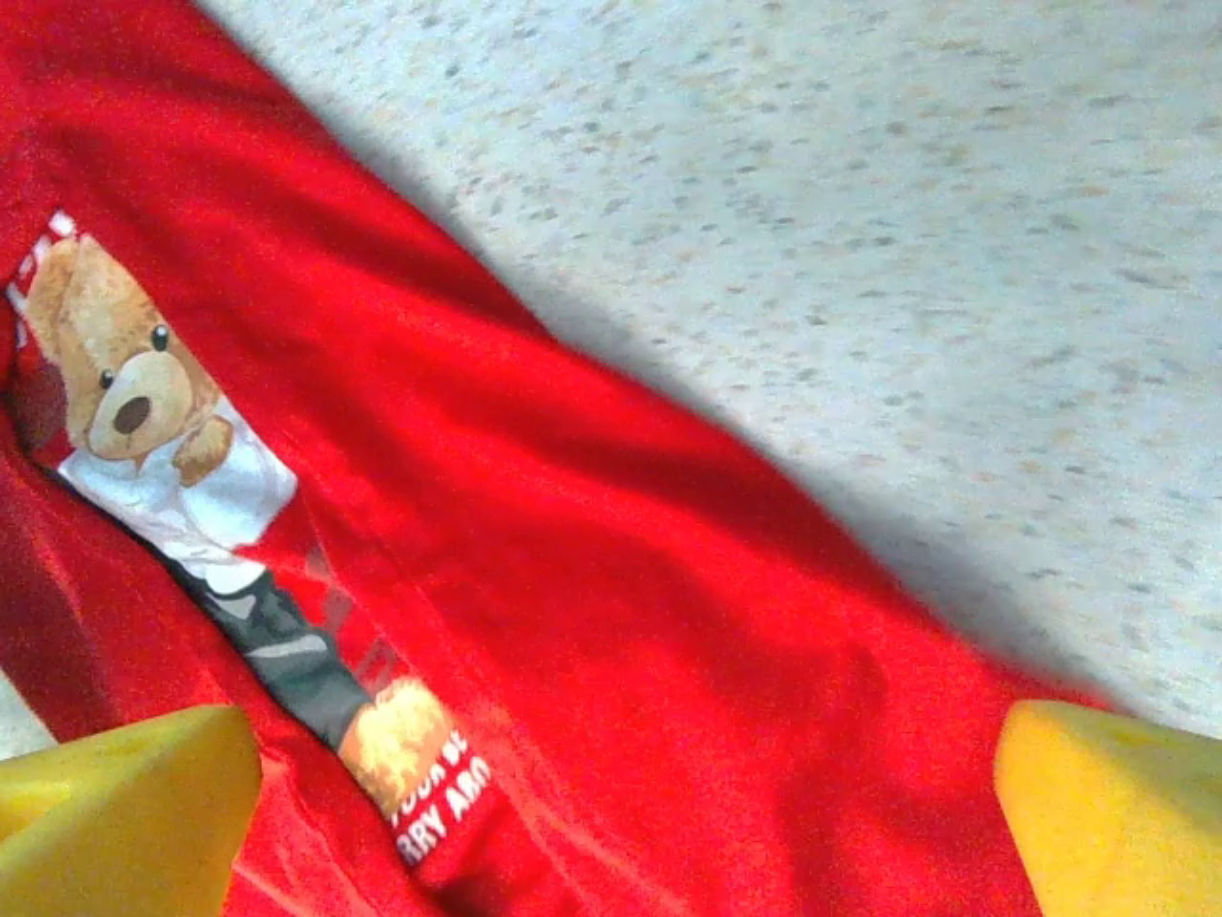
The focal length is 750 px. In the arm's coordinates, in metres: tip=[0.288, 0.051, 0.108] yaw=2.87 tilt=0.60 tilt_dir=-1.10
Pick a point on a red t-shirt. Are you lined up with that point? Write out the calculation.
Red t-shirt: at (726, 650)
Going straight down, the gripper lands at: (789, 599)
Offset right in the image ≈ -0.017 m
Offset up in the image ≈ -0.014 m
Image right, in the arm's axes = (cos(yaw), sin(yaw)) = (cos(2.87), sin(2.87)) = (-0.963, 0.268)
Image up, in the arm's axes = (-sin(yaw), cos(yaw)) = (-0.268, -0.963)
Move = offset right * image right + offset up * image up = -0.017 * (-0.963, 0.268) + (-0.014) * (-0.268, -0.963) = (0.020, 0.009) m
Target = tip + move = (0.288, 0.051) + (0.020, 0.009) = (0.308, 0.060) m
Distance to move = sqrt(0.020^2 + 0.009^2) = 0.022 m
Lined up (within 0.02 m)? 0.022 >= 0.02, so no
